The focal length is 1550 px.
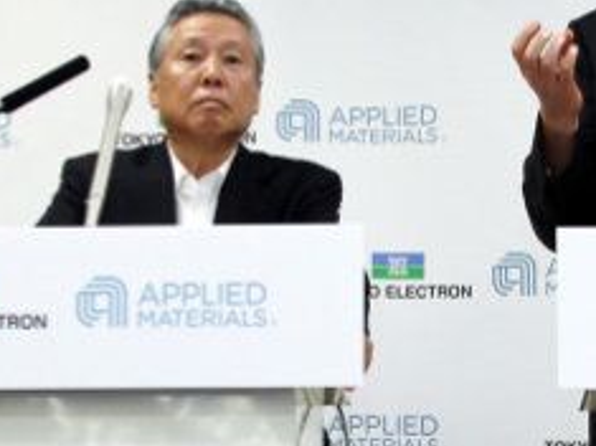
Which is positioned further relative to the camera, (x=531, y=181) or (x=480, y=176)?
(x=480, y=176)

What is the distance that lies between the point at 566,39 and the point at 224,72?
1.01 metres

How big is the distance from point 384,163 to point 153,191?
0.96 meters

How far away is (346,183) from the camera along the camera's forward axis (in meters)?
3.95

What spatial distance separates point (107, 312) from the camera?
6.67ft

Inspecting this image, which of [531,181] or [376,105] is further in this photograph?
[376,105]

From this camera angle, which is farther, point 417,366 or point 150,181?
point 417,366

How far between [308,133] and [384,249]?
1.19 ft

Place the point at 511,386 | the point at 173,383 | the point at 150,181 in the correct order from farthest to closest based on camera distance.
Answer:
1. the point at 511,386
2. the point at 150,181
3. the point at 173,383

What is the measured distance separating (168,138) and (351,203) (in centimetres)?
79

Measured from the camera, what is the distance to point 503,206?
12.7 feet

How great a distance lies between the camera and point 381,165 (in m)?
3.93

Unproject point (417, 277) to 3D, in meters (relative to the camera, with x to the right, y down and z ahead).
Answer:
(0.30, 0.14, 3.87)

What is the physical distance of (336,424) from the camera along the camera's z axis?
3.89 metres

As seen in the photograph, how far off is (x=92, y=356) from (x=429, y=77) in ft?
6.80

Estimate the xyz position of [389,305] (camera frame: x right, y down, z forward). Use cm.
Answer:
(23, 21, 387)

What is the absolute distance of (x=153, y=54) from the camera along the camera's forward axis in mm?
3264

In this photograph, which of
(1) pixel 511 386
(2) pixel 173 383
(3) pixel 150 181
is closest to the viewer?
(2) pixel 173 383

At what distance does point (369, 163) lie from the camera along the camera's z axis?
155 inches

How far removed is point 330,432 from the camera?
3.88 m

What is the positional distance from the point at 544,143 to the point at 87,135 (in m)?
1.75

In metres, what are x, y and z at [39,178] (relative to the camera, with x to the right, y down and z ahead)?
(-0.66, -0.12, 4.09)

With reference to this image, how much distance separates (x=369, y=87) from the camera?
396 cm
